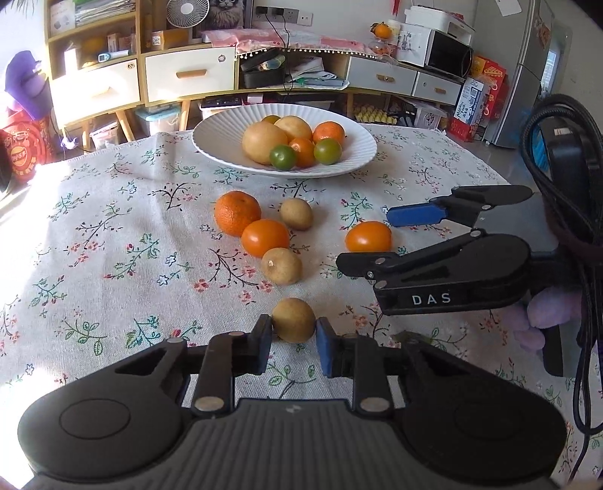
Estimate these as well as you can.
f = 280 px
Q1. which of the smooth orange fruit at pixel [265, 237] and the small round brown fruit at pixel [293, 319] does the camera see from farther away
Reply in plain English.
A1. Comparing the small round brown fruit at pixel [293, 319] and the smooth orange fruit at pixel [265, 237], the more distant object is the smooth orange fruit.

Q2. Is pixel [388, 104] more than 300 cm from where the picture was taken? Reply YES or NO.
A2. NO.

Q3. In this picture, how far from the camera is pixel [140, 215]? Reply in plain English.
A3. In this image, the depth of pixel [140, 215] is roughly 22 cm.

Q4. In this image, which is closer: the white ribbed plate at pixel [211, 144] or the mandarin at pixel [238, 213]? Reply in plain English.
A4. Of the mandarin at pixel [238, 213] and the white ribbed plate at pixel [211, 144], the one nearer the lens is the mandarin.

